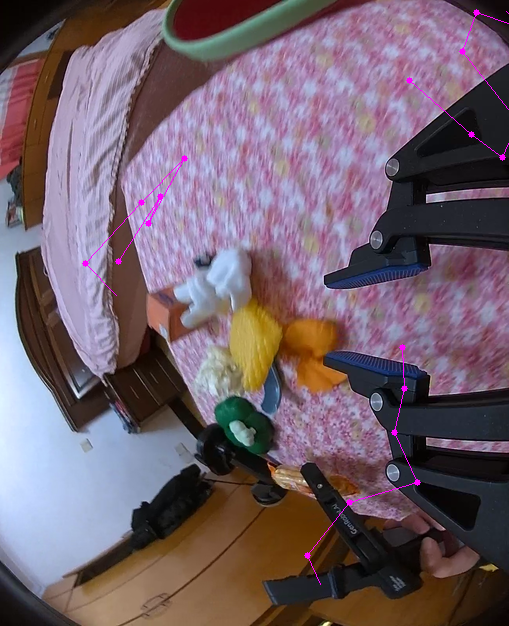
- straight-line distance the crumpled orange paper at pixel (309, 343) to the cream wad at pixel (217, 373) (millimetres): 87
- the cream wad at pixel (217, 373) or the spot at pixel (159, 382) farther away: spot at pixel (159, 382)
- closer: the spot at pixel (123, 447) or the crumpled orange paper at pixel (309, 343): crumpled orange paper at pixel (309, 343)
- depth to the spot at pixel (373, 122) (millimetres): 101
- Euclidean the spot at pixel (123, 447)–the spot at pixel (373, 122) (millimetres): 2131
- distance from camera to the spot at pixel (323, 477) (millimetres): 197
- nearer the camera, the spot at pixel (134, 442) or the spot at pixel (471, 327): spot at pixel (471, 327)
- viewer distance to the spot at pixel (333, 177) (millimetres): 134
